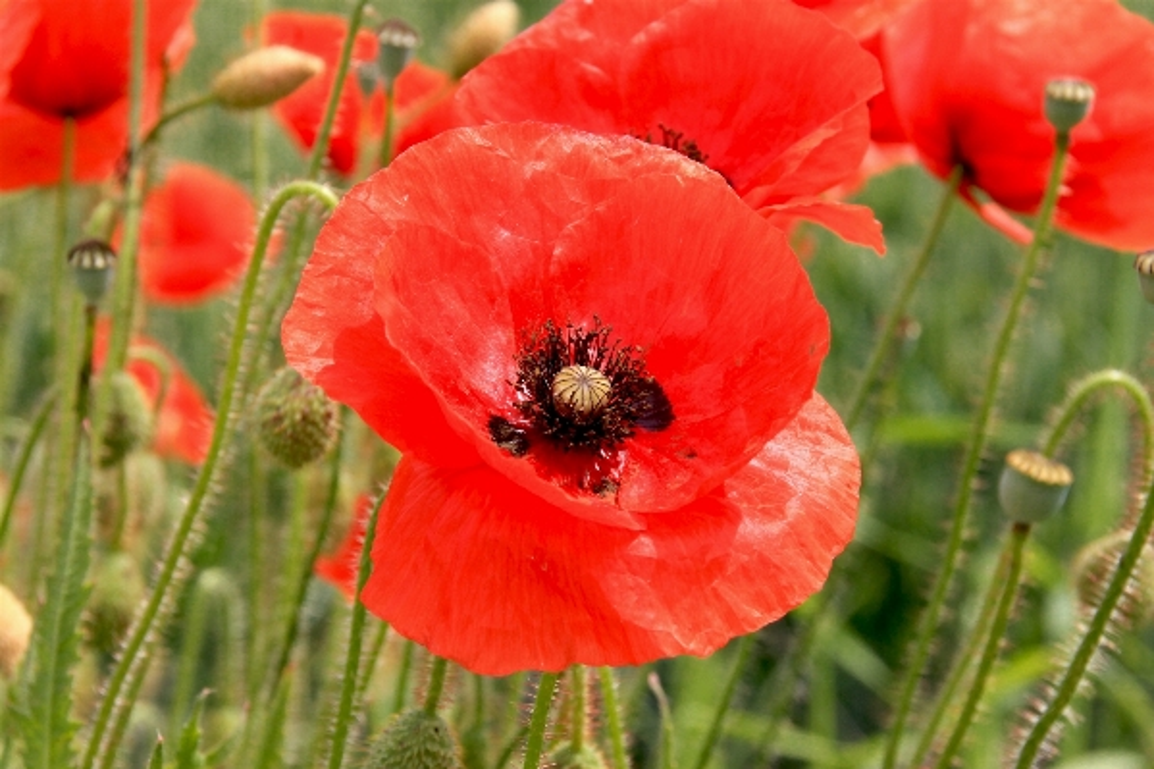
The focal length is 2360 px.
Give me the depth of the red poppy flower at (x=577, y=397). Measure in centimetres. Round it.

31

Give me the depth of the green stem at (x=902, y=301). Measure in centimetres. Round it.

40

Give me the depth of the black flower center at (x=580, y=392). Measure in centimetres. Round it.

31

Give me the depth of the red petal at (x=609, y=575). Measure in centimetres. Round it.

28

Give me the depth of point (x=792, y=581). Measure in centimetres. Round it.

29

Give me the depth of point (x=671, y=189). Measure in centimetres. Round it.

30

